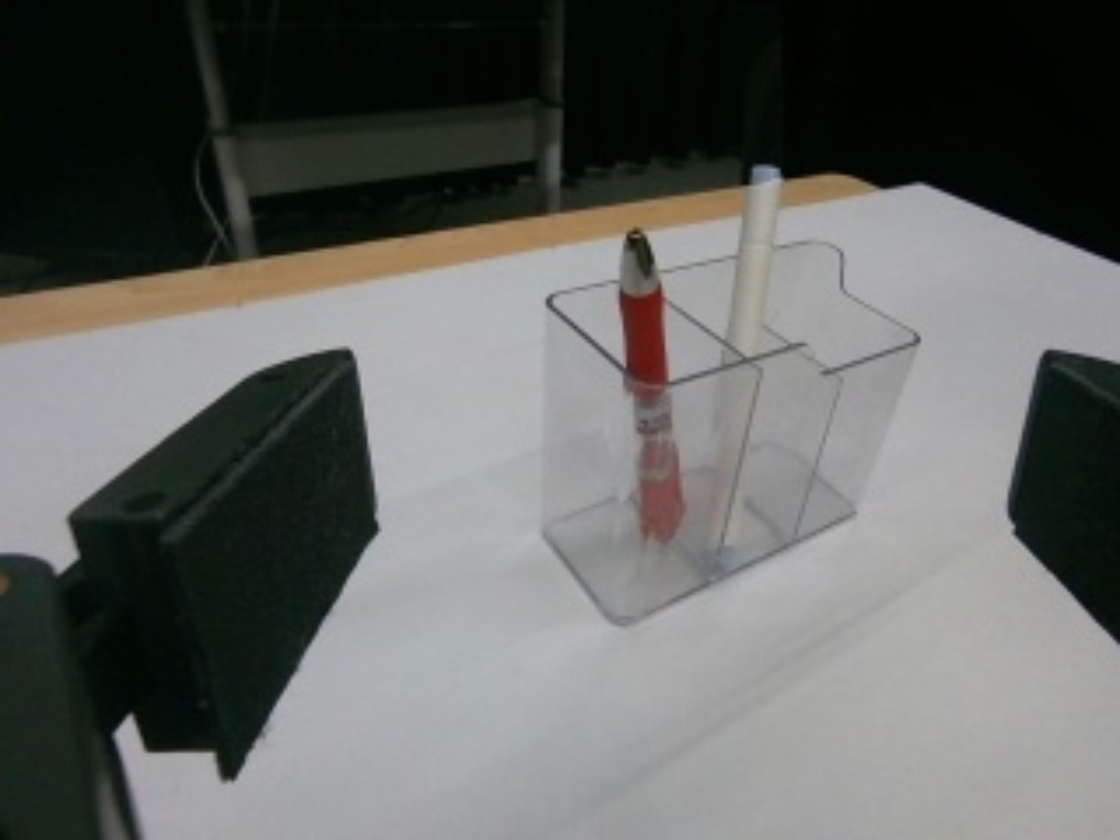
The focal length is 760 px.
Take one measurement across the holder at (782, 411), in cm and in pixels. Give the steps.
Physical size ≈ 13.5 cm
Opposite edges: (544, 467), (897, 394)
Size in pixels = √((897 - 544)² + (467 - 394)²) = 360 px
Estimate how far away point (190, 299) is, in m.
0.47
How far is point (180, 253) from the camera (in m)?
1.71
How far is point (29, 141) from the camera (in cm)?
154.9
